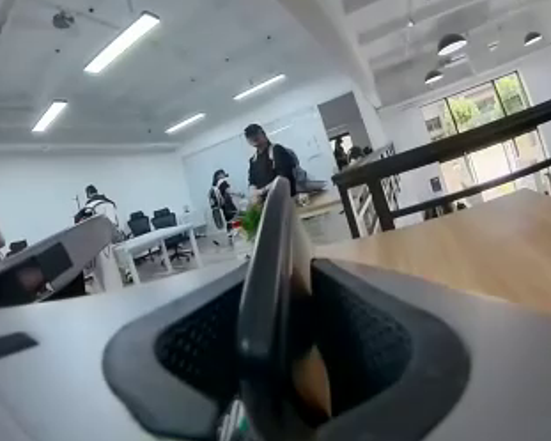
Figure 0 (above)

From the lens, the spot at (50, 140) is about 4.55 m away.
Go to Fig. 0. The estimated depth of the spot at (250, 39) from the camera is 4.41 m.
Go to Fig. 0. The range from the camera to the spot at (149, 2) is 2.65 m.
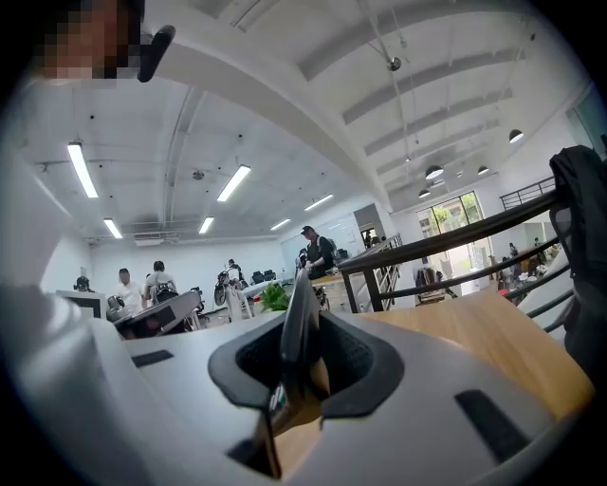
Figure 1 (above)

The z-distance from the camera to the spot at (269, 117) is 0.86 m.
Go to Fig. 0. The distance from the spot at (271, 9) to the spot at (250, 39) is 0.95 m.
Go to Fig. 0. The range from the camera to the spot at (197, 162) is 7.27 m.
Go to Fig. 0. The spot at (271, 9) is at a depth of 3.57 m.
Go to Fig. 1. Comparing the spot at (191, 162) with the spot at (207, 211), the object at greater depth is the spot at (207, 211).
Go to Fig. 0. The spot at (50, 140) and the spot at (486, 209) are 6.76 m apart.
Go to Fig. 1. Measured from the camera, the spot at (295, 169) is 4.20 m away.
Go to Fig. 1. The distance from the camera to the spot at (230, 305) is 3.13 m.
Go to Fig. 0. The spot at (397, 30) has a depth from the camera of 4.61 m.
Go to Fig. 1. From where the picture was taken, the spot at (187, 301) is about 0.16 m away.
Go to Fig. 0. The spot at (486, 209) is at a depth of 0.88 m.
